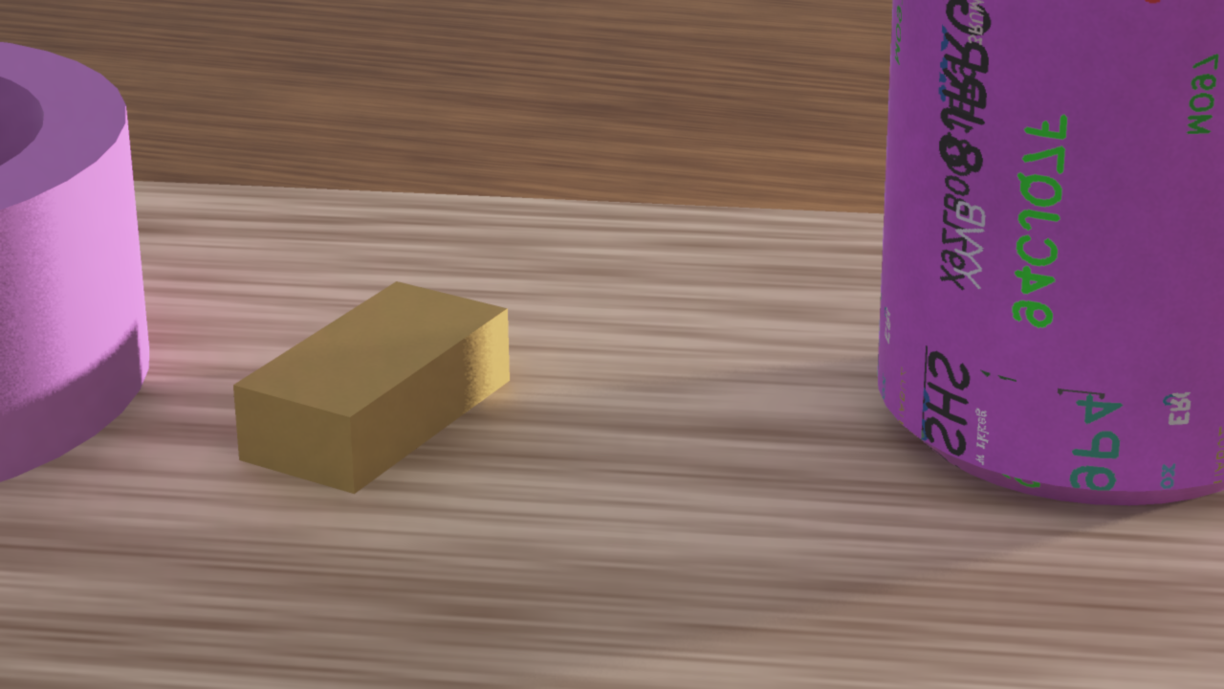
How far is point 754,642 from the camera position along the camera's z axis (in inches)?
15.30

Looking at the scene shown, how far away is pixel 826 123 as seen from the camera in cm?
146.7

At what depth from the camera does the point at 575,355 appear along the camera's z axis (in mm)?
478

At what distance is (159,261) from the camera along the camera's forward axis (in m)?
0.518

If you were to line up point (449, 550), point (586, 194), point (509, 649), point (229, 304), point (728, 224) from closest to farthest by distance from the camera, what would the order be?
point (509, 649) → point (449, 550) → point (229, 304) → point (728, 224) → point (586, 194)

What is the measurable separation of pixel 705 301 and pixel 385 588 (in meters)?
0.119

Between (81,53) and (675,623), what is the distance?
1258mm

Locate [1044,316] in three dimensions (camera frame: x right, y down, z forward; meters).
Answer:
(0.069, -0.004, 0.408)

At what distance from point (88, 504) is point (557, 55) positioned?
1166 millimetres

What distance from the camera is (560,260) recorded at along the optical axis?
0.517 metres

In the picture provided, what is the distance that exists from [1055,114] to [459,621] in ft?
0.393

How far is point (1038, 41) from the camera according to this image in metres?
0.390

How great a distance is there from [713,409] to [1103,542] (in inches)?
3.05

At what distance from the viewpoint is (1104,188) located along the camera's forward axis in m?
0.396

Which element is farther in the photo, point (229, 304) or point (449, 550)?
point (229, 304)

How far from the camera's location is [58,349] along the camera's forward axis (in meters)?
0.437

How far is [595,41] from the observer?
5.241ft

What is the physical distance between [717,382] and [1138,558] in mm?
91

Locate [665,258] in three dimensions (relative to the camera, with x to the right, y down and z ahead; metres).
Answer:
(0.011, -0.017, 0.517)

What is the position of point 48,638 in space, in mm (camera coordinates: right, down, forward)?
(-86, 45, 391)

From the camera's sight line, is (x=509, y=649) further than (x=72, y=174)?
No

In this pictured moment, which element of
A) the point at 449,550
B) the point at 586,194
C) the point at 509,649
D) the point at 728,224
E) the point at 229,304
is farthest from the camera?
the point at 586,194

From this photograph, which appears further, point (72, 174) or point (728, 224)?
point (728, 224)
